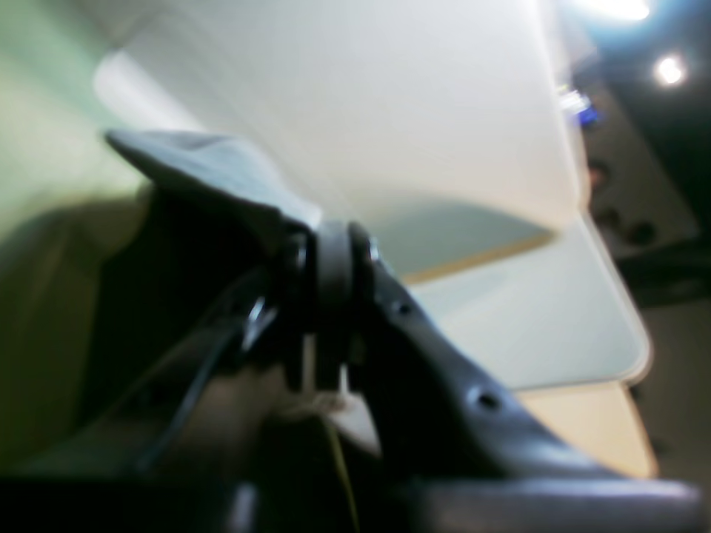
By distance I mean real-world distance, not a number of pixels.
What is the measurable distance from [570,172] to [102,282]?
2.214ft

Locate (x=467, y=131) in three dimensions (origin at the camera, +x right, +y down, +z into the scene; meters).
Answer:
(0.157, -0.191, 0.587)

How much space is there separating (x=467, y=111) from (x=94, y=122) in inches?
18.39

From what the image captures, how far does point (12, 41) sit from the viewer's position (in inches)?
14.91

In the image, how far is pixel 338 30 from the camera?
0.46m

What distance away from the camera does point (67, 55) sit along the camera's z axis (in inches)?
16.94

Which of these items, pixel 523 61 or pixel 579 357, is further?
pixel 579 357

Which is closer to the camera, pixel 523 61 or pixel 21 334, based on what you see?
pixel 21 334

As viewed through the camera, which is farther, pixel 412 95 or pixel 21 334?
pixel 412 95

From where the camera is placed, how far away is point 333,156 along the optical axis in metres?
0.60

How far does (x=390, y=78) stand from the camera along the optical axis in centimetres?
51.2

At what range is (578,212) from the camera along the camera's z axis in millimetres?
748

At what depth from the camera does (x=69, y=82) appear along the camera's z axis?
42.2cm

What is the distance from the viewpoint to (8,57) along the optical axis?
370 millimetres

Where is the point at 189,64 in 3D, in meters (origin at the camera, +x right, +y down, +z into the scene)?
(-0.202, -0.246, 0.475)

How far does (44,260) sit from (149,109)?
27.4 centimetres

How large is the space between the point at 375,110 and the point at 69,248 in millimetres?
401

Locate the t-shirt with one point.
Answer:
(209, 169)
